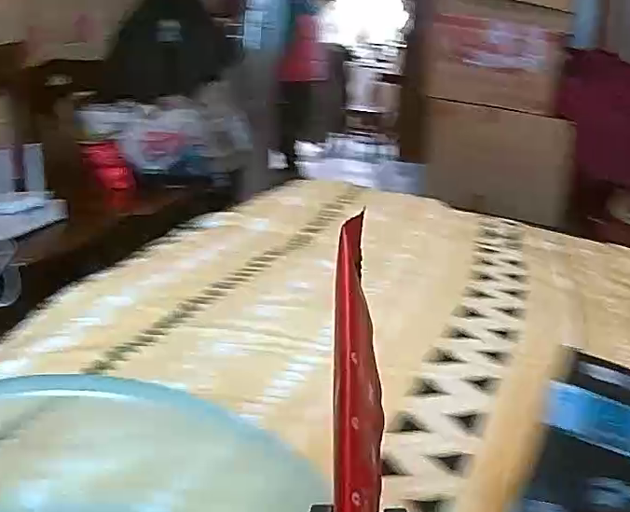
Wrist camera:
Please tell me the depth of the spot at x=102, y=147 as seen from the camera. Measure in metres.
Roughly 1.81 m from the viewpoint.
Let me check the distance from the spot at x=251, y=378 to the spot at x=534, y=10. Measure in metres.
roughly 1.50 m
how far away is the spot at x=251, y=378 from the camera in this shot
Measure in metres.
Maybe 0.60 m.
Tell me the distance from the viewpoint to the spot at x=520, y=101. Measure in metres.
About 1.61 m from the camera.
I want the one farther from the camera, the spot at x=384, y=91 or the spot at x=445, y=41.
That would be the spot at x=384, y=91.
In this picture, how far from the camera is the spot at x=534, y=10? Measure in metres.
Somewhere near 1.56 m.
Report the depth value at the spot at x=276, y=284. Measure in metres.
Roughly 0.82 m from the viewpoint.
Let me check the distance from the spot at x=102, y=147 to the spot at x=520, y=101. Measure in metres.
Best guess: 1.32 m.
